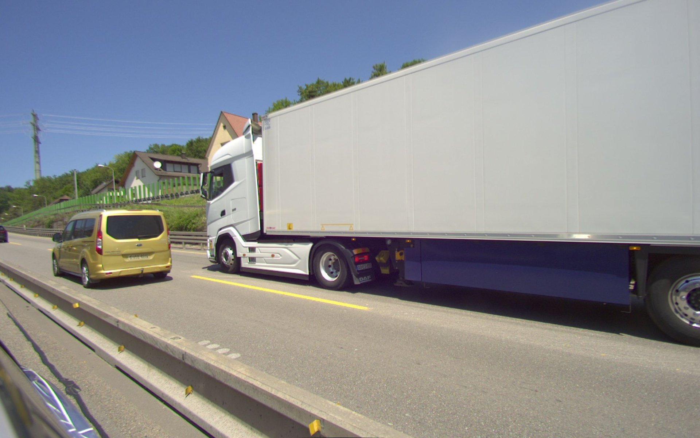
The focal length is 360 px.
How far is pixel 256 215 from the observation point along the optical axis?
9151 millimetres

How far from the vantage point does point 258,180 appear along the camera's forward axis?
356 inches

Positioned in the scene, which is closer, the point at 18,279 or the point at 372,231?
the point at 372,231

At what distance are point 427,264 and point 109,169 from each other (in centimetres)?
5794

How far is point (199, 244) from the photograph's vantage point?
9672mm

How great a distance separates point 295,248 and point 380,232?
238 cm

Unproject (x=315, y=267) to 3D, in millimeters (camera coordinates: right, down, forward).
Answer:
(-611, 1039, 7776)

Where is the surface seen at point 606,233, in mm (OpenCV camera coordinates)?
(3274, 186, 4548)

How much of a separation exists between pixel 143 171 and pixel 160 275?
58.1m

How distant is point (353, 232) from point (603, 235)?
3.96m

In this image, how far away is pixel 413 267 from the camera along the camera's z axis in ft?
21.4

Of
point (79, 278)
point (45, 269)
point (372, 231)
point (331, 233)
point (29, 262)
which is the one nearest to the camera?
point (372, 231)

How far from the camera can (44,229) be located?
4409 cm

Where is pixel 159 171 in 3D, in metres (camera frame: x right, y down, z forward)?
(-28.36, -6.92, 55.66)

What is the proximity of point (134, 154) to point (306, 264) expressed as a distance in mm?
60245

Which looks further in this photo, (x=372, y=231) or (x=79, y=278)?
(x=79, y=278)

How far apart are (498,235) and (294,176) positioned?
198 inches

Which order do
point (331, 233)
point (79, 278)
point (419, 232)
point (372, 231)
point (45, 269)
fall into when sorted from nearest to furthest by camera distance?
point (419, 232), point (372, 231), point (331, 233), point (79, 278), point (45, 269)

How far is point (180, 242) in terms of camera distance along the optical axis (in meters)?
7.82

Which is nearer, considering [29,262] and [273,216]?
[273,216]

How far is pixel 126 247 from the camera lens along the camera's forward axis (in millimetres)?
7062

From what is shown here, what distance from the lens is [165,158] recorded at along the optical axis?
60.8 m

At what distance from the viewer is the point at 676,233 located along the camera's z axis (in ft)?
13.3
